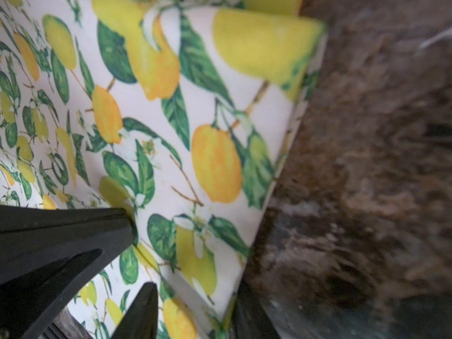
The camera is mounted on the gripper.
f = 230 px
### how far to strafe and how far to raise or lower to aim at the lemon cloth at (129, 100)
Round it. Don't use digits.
Two centimetres to the left / seven centimetres up.

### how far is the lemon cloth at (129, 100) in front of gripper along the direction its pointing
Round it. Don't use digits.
Two centimetres.

